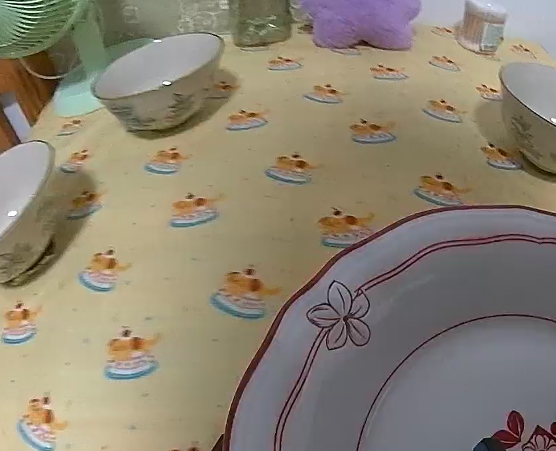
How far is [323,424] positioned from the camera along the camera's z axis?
0.332 feet

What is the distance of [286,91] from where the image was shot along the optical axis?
1.340 ft

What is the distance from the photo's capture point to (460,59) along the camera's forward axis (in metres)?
0.446

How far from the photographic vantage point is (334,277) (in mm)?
117

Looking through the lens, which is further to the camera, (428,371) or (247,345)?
(247,345)

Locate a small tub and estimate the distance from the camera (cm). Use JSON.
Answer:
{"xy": [484, 24], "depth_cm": 43.3}

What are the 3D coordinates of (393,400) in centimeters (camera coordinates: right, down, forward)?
(3.5, 5.3, 11.3)

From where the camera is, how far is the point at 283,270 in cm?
26.1

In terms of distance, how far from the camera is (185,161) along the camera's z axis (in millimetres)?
351

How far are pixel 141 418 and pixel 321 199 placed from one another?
19.2 centimetres

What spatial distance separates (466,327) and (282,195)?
20.2cm

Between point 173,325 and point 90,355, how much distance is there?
0.063m

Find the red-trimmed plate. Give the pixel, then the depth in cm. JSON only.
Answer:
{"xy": [420, 348], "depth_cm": 12.0}

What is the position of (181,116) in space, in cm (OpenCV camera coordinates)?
(-8.9, -10.1, 35.7)

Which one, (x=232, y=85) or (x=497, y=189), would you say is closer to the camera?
(x=497, y=189)

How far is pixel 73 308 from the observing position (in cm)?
26.8

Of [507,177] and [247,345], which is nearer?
[247,345]

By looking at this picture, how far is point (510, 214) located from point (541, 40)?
0.593 metres

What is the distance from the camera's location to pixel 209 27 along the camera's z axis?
563mm
